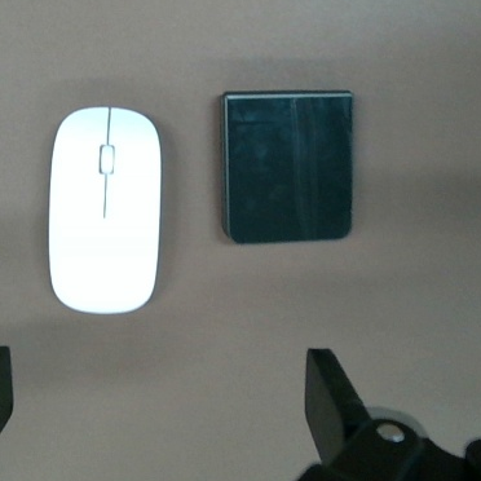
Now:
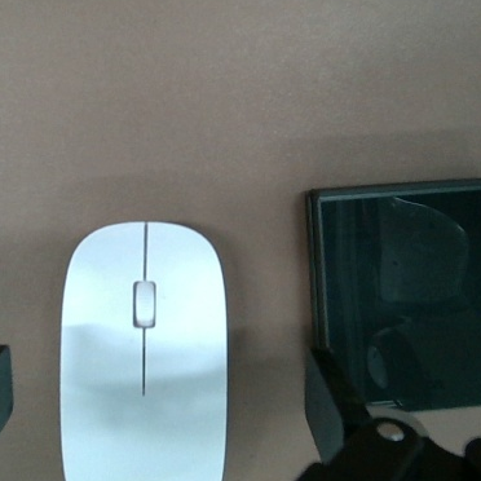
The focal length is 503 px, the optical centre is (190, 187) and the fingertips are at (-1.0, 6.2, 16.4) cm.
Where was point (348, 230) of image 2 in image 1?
[245, 119]
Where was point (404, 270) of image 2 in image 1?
[280, 149]
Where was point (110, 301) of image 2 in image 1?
[83, 158]
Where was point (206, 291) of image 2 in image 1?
[148, 154]
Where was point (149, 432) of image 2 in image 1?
[108, 244]
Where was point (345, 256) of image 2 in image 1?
[243, 137]
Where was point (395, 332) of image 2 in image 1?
[271, 191]
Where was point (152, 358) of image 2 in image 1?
[111, 195]
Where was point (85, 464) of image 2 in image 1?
[66, 267]
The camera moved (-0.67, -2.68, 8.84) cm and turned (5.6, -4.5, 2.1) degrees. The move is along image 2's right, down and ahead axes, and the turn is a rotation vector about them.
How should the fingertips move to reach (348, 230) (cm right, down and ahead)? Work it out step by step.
Match in image 1: (245, 119)
Lens distortion: small
With the camera's turn undone = (245, 119) rotated by (-5.6, 4.5, -2.1) degrees = (283, 165)
Disparity in x = 283 − 348 = -65 px
Pixels from centre = 283 − 190 = 93 px
Depth = (focal length × move right − pixels from centre × move ahead) ÷ disparity = (503 × (-0.67) − 93 × 8.84) ÷ (-65) = (-337.01 − 822.12) ÷ (-65) = -1159.13 ÷ (-65) = 17.8 cm
Right of the camera = (x − centre x) × depth ÷ focal length = (348 − 190) × 17.8 ÷ 503 = 5.6 cm
Down from the camera = (y − centre y) × depth ÷ focal length = (230 − 187) × 17.8 ÷ 503 = 1.5 cm
From the fingertips = (right, down, depth) − fingertips = (5.6, 1.5, 17.8) − (-1.0, 6.2, 16.4) = (6.6, -4.7, 1.4) cm
Would the fingertips close on that exact spot? no
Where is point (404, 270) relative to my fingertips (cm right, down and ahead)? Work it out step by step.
Match in image 1: (280, 149)
Lens distortion: small
With the camera's turn undone = (280, 149) rotated by (-5.6, 4.5, -2.1) degrees = (321, 194)
Disparity in x = 321 − 404 = -83 px
Pixels from centre = 321 − 190 = 131 px
Depth = (focal length × move right − pixels from centre × move ahead) ÷ disparity = (503 × (-0.67) − 131 × 8.84) ÷ (-83) = (-337.01 − 1158.04) ÷ (-83) = -1495.05 ÷ (-83) = 18.0 cm
Right of the camera = (x − centre x) × depth ÷ focal length = (404 − 190) × 18.0 ÷ 503 = 7.7 cm
Down from the camera = (y − centre y) × depth ÷ focal length = (270 − 187) × 18.0 ÷ 503 = 3.0 cm
From the fingertips = (right, down, depth) − fingertips = (7.7, 3.0, 18.0) − (-1.0, 6.2, 16.4) = (8.7, -3.2, 1.6) cm
Would the fingertips close on that exact spot? no
